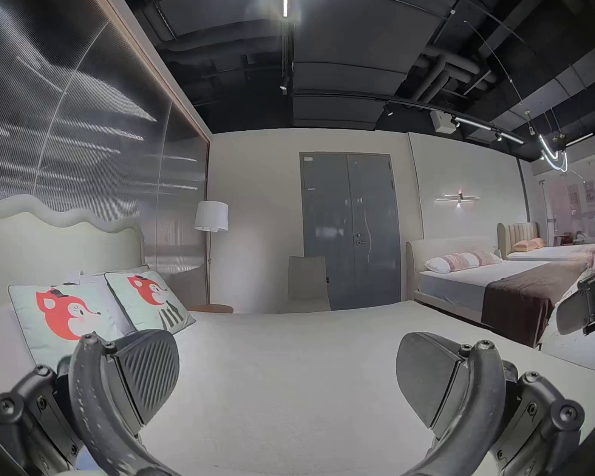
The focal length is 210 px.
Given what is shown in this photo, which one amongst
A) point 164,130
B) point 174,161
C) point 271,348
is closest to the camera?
point 271,348

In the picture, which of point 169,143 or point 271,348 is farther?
point 169,143

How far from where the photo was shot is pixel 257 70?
2708 mm

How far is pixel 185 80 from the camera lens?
2638 mm

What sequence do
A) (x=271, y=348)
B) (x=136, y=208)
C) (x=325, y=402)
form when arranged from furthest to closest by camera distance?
(x=136, y=208) → (x=271, y=348) → (x=325, y=402)

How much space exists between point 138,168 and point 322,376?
1.855 m

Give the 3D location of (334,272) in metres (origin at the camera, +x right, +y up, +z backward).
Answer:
(0.520, -0.475, -2.933)

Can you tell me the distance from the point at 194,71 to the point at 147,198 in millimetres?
2548

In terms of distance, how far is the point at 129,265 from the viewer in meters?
1.156

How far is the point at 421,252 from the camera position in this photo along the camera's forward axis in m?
2.774

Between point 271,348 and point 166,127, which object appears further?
point 166,127

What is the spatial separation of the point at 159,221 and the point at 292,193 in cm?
179.8

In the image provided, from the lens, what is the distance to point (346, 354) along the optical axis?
74.0cm

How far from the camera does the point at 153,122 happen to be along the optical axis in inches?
59.06

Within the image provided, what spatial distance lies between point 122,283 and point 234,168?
2.493 m

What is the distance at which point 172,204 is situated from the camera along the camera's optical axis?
1.977 metres

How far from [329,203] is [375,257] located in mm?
1026

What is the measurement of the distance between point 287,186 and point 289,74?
1503 mm

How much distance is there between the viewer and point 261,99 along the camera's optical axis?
118.88 inches

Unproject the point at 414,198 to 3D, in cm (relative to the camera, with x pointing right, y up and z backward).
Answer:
(185.7, 61.4, -305.1)

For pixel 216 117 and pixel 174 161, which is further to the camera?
pixel 216 117

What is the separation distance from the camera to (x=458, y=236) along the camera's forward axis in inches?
118.68

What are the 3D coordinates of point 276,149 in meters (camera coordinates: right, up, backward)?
(-0.302, 1.316, -2.991)
